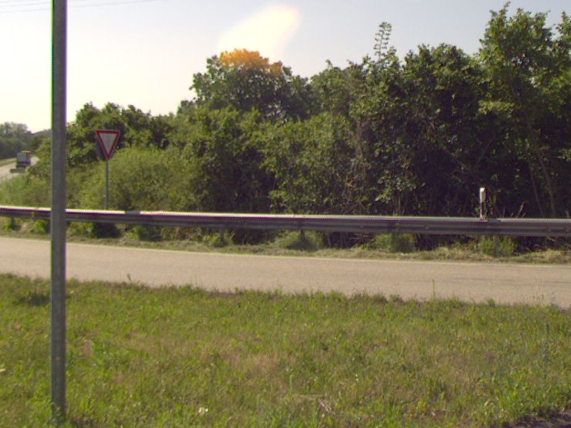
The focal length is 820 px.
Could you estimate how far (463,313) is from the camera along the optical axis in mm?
8499

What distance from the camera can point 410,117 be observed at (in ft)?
78.1

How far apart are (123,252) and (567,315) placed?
10381 mm

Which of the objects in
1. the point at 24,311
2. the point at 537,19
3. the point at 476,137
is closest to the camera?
the point at 24,311

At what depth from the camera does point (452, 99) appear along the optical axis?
75.1 feet

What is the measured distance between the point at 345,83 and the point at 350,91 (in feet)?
0.91

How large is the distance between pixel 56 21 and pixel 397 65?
18965mm

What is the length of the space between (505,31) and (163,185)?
20475 millimetres

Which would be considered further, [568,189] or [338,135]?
[338,135]

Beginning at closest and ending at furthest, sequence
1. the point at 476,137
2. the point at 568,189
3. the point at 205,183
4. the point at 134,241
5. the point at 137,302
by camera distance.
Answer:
the point at 137,302 → the point at 134,241 → the point at 476,137 → the point at 568,189 → the point at 205,183

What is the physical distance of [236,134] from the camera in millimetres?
28173

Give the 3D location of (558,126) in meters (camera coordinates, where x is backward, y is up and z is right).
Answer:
(-24.29, 2.54, 8.18)

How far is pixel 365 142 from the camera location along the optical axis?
2358cm

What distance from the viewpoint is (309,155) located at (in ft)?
80.4

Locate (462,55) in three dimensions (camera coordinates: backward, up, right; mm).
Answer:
(-22212, 4184, 4862)

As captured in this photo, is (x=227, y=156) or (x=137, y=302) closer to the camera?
(x=137, y=302)

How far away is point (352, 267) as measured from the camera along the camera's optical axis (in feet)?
46.1

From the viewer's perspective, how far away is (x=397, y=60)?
22229 millimetres

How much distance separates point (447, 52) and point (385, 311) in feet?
50.0

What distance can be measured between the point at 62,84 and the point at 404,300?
5.71m

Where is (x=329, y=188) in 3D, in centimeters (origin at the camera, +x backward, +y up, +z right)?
(-2451, 73, 132)

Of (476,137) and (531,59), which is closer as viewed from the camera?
(531,59)

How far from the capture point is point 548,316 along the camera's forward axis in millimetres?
8312
